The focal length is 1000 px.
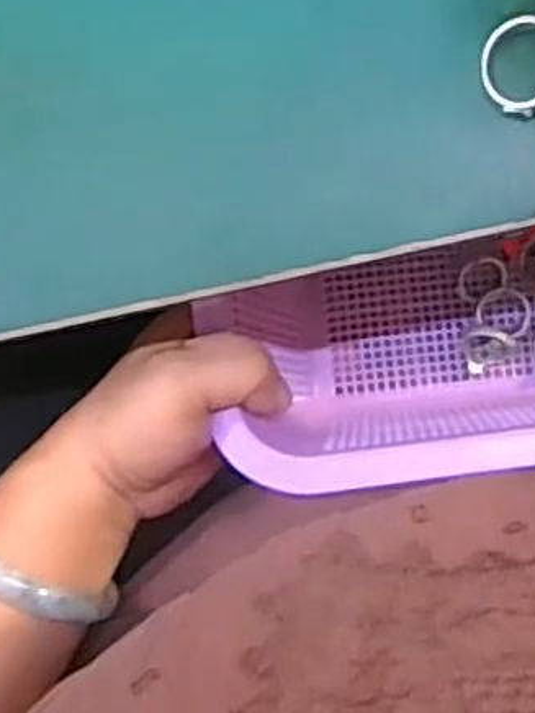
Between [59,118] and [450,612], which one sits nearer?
[450,612]

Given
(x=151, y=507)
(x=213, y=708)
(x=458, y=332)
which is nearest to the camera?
(x=213, y=708)

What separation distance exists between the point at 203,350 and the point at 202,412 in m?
0.021

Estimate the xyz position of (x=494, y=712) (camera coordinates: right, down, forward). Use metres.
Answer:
(0.045, 0.070, 0.198)

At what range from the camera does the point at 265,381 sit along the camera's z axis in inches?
13.90

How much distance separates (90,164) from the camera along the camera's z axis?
307 mm

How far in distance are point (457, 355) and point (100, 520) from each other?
0.529ft

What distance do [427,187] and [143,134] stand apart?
0.089 metres

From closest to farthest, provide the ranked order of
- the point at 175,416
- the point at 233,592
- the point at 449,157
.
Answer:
1. the point at 233,592
2. the point at 449,157
3. the point at 175,416

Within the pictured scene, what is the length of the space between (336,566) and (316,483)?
10.7 cm

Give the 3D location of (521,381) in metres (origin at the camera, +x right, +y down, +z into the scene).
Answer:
(0.108, 0.011, 0.417)

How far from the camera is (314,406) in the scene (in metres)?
0.420

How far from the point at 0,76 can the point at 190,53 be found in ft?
0.194

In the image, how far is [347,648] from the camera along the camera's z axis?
225 mm

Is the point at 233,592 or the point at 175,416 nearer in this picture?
the point at 233,592

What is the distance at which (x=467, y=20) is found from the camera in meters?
0.282

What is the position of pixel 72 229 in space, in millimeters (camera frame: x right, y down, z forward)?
(-59, -39, 308)

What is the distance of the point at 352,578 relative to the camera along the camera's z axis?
245 millimetres

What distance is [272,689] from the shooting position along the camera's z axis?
215mm

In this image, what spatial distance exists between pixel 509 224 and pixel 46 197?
14.1 centimetres

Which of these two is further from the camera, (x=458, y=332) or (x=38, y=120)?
(x=458, y=332)

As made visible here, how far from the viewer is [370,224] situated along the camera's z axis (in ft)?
0.964

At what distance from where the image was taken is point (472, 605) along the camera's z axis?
9.08 inches
